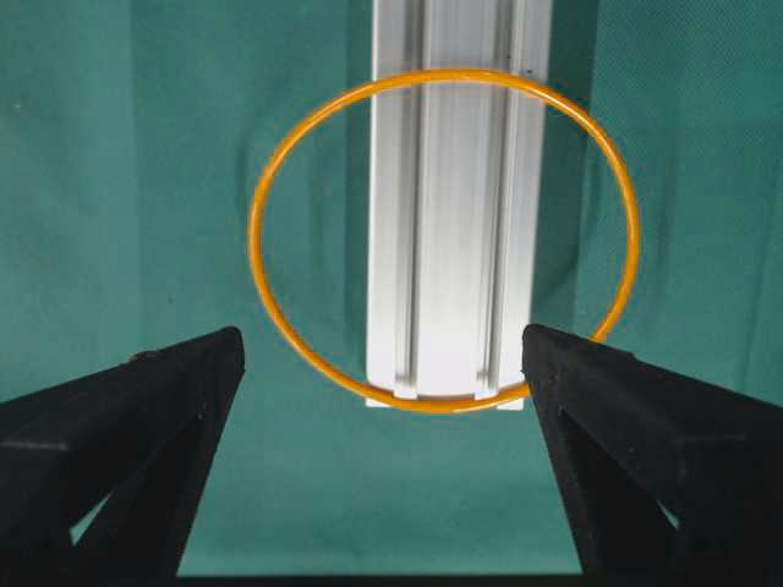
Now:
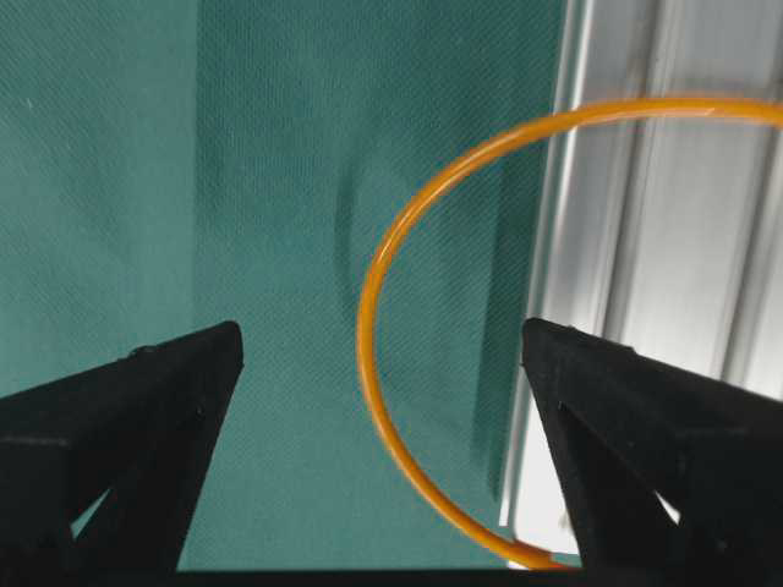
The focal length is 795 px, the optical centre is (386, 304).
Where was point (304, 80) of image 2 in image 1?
[205, 80]
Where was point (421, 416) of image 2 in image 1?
[309, 317]
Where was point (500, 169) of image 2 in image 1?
[344, 134]
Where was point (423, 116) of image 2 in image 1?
[287, 100]
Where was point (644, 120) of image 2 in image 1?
[419, 91]
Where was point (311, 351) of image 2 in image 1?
[226, 273]
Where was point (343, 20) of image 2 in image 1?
[228, 39]
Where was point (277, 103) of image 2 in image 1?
[188, 96]
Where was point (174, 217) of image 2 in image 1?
[122, 179]
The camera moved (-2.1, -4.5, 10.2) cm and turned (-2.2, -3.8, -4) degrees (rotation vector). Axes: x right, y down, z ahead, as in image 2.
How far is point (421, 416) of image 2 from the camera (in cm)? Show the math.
Same point in image 1: (309, 317)
Lens distortion: small
Without the rotation = (309, 317) rotated by (2.2, 3.8, 4) degrees = (362, 283)
Shift in y = 283 - 416 = -133 px
Pixels from centre = 283 - 304 = -21 px
Depth = (focal length * move down - pixels from centre * move ahead) / shift = (795 * (-4.5) - (-21) * 10.2) / (-133) = (-3577.5 - (-214.2)) / (-133) = -3363.3 / (-133) = 25.3 cm
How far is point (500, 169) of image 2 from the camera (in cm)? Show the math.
Same point in image 1: (344, 134)
Lens distortion: small
Without the rotation = (344, 134) rotated by (2.2, 3.8, 4) degrees = (410, 101)
Shift in x = 410 - 500 = -90 px
Pixels from centre = 410 - 386 = 24 px
Depth = (focal length * move right - pixels from centre * move ahead) / shift = (795 * (-2.1) - 24 * 10.2) / (-90) = (-1669.5 - 244.8) / (-90) = -1914.3 / (-90) = 21.3 cm
